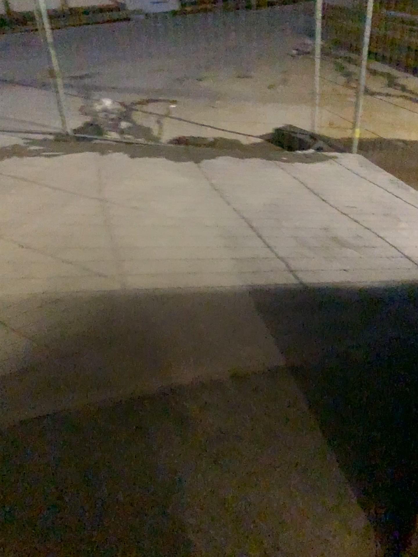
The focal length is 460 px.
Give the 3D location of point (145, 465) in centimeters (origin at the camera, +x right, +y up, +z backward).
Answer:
(-21, -65, -156)

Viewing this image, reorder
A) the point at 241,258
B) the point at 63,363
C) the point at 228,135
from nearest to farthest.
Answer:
1. the point at 63,363
2. the point at 241,258
3. the point at 228,135

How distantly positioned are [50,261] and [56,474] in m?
1.70

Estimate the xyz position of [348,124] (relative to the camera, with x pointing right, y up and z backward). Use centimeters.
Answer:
(122, 129, -402)

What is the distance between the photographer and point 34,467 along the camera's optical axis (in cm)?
159

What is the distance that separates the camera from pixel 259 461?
5.03 ft

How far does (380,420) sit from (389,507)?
13.1 inches

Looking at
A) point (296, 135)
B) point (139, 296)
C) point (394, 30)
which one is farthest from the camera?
point (296, 135)

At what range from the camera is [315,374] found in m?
1.86

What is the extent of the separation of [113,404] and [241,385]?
511mm

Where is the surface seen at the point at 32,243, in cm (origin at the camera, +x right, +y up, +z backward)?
(-124, 20, -327)

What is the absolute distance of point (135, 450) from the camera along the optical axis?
1617 mm

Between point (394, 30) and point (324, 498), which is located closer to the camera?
point (324, 498)

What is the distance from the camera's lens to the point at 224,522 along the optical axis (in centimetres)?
137

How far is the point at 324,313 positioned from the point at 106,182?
275cm

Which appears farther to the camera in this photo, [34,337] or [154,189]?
[154,189]

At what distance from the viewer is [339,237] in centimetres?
286

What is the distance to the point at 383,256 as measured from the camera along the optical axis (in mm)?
2592

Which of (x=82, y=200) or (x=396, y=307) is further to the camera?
(x=82, y=200)

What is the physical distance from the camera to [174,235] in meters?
3.14

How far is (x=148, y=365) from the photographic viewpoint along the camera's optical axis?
1987mm

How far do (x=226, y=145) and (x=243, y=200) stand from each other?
1.39 m

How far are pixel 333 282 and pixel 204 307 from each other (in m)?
0.68
